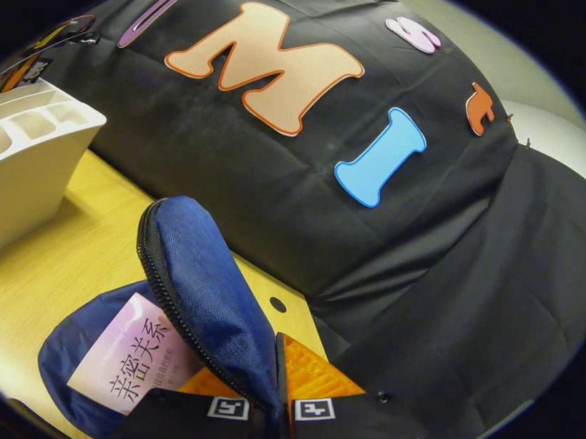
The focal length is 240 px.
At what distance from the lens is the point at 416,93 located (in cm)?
45.1

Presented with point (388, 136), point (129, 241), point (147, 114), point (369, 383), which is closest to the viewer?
point (129, 241)

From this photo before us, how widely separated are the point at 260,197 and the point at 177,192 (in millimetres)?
195

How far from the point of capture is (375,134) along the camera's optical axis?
48.1cm

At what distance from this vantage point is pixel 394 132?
48.7 centimetres

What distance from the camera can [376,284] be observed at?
668 millimetres

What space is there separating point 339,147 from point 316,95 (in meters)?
0.14

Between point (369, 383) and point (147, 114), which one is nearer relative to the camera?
point (147, 114)

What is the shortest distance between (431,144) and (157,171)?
0.71 m

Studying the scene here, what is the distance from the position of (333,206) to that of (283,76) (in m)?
0.35

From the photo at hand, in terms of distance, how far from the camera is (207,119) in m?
0.41

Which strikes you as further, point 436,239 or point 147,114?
point 436,239

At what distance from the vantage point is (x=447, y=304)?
0.61 m

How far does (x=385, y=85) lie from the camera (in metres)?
0.43

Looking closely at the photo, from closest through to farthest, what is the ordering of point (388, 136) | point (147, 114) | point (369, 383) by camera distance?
1. point (147, 114)
2. point (388, 136)
3. point (369, 383)

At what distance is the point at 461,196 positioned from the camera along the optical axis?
62.0cm

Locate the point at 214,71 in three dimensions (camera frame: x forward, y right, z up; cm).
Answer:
(35.9, -15.2, 35.7)

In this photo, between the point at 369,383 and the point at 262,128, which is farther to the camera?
the point at 369,383

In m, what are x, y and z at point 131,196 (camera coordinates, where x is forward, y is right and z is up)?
(0.415, -0.357, 0.067)

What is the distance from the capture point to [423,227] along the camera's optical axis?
0.62m

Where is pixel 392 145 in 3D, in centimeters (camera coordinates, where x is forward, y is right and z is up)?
(50.0, 24.7, 20.9)

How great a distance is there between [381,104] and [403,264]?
53.0cm

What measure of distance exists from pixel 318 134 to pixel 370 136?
0.13 meters
